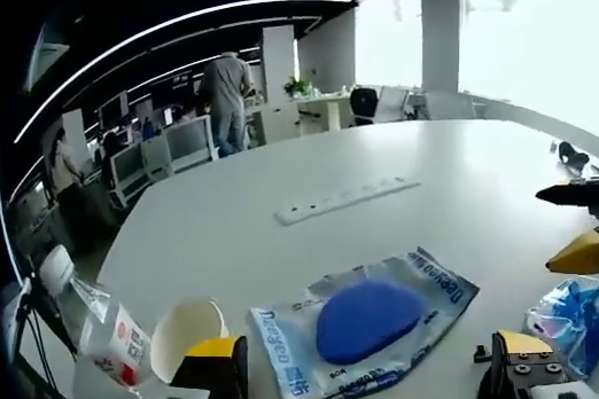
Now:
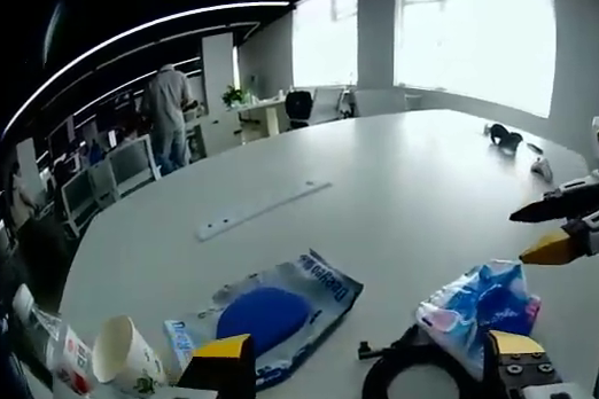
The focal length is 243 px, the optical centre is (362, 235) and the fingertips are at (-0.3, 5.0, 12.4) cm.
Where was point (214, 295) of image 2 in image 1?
[311, 285]
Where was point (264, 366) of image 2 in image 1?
[376, 368]
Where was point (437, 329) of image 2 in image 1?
[548, 336]
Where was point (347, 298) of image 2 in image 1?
[463, 301]
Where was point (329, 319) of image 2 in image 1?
[447, 321]
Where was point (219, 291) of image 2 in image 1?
[319, 282]
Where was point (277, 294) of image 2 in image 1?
[387, 290]
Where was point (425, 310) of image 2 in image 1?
[533, 317]
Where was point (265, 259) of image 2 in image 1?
[364, 252]
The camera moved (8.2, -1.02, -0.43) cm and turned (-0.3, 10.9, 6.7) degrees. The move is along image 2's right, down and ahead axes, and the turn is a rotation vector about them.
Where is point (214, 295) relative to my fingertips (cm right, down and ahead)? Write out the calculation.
In image 1: (311, 285)
Lens distortion: too large to triangulate
Depth ≈ 24.7 cm
Right of the camera ≈ -17.8 cm
Down from the camera ≈ 7.2 cm
Offset = (right, down, depth) - fingertips = (-17.8, 7.2, 24.7) - (-0.3, 5.0, 12.4) = (-17.5, 2.2, 12.3) cm
Between the fingers? no
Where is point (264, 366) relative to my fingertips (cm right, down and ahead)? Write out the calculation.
In image 1: (376, 368)
Lens distortion: too large to triangulate
Depth ≈ 19.0 cm
Right of the camera ≈ -9.1 cm
Down from the camera ≈ 12.2 cm
Offset = (right, down, depth) - fingertips = (-9.1, 12.2, 19.0) - (-0.3, 5.0, 12.4) = (-8.8, 7.2, 6.6) cm
Between the fingers? no
